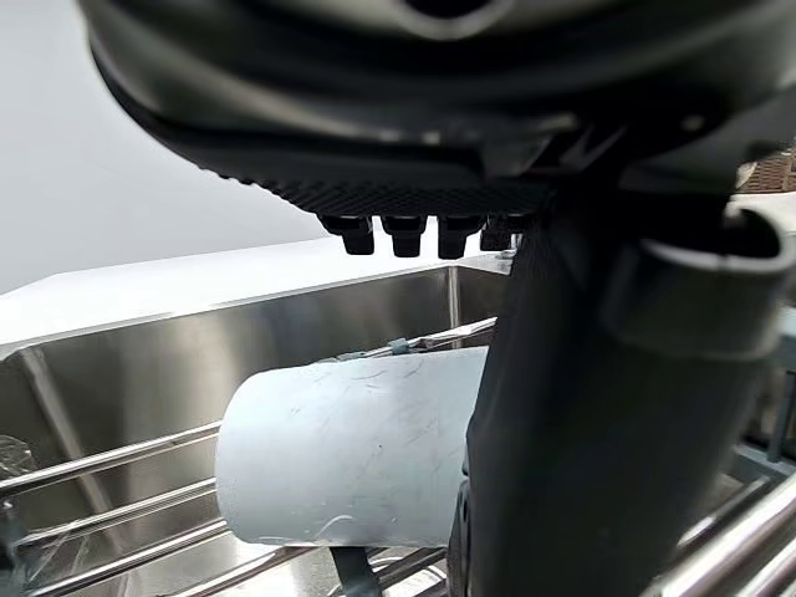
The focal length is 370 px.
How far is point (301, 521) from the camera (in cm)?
12.9
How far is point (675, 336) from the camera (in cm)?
4.7
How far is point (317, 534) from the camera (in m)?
0.130
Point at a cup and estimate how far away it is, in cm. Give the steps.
Position in the image: (350, 462)
Opposite edges: (348, 546), (351, 361)
Apparent size = √((351 - 348)² + (546 - 361)²) = 185 px
Real size ≈ 6.4 cm
Distance from the camera = focal length · real size / apparent size = 370 · 6.4 / 185 = 12.8 cm
